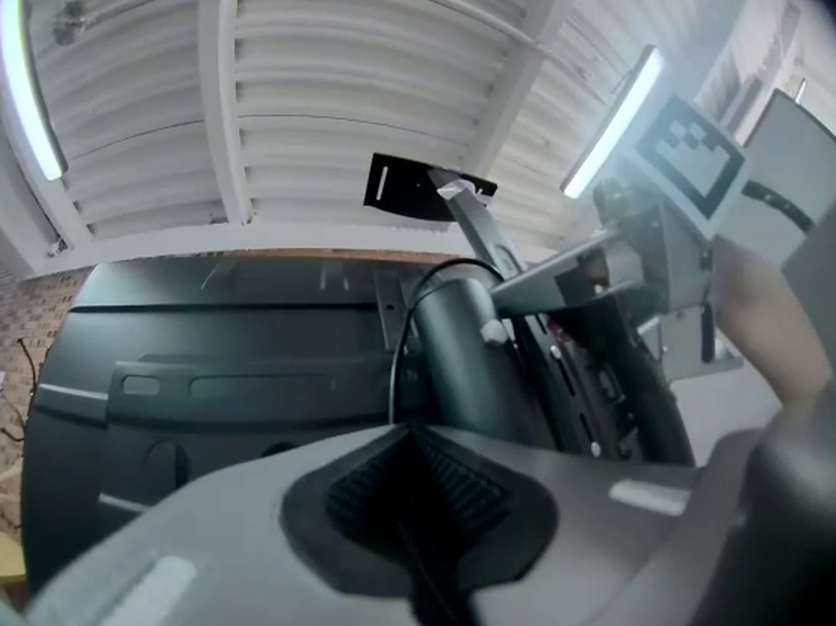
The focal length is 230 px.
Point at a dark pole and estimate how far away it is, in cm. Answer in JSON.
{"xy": [469, 369], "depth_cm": 11.6}
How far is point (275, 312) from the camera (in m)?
0.230
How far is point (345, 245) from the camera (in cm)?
131.0
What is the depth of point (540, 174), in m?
1.431
